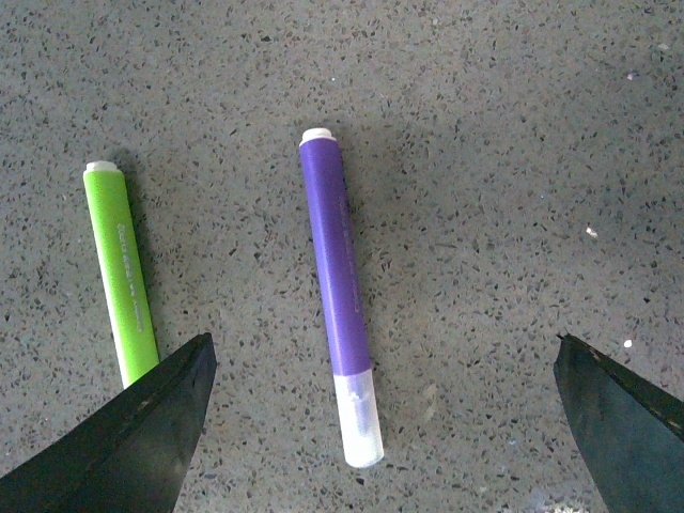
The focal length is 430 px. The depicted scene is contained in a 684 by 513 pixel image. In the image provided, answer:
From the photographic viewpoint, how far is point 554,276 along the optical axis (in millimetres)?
165

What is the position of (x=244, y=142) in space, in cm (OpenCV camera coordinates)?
(-4.2, -5.2, 18.3)

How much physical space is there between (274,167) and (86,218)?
89 millimetres

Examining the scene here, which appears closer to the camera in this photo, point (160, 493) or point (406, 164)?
point (160, 493)

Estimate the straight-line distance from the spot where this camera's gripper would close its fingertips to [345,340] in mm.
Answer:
61

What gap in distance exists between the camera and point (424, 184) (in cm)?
17.3

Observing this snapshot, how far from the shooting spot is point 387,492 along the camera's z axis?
16.7 cm

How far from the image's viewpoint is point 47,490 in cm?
5.6

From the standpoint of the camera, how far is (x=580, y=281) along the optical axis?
16.3cm

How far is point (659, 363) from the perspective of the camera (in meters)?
0.16

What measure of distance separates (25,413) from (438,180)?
0.676 feet

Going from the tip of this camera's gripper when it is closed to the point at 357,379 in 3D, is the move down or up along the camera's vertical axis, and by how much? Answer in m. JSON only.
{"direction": "down", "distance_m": 0.022}

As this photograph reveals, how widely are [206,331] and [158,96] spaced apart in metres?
0.11

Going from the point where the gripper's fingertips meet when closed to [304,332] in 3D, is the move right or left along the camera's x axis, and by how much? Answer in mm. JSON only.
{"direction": "left", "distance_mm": 24}

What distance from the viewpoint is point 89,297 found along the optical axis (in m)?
0.19

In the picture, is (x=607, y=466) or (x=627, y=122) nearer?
(x=607, y=466)

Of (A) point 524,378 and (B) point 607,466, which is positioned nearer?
(B) point 607,466

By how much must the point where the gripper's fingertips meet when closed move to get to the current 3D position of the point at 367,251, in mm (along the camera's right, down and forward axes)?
(1, -26, 73)

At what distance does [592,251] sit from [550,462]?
82 mm

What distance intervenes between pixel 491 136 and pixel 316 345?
110mm

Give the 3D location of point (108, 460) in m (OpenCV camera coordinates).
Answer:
(-0.034, 0.029, 0.062)

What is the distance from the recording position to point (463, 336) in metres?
0.17

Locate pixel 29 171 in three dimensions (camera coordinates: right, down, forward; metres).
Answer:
(-0.144, -0.042, 0.194)

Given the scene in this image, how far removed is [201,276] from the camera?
0.18 m

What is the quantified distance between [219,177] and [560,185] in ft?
0.46
